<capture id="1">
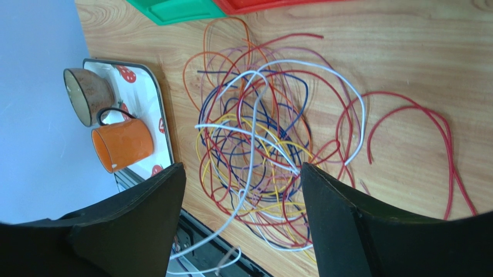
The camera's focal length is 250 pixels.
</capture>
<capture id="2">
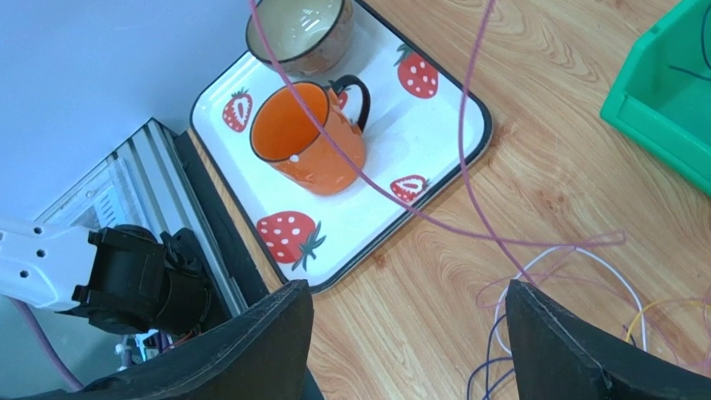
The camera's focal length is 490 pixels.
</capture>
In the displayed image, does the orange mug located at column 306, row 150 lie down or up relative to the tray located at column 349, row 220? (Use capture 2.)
up
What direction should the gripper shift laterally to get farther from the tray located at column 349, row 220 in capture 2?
right
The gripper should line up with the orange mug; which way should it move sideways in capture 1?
left
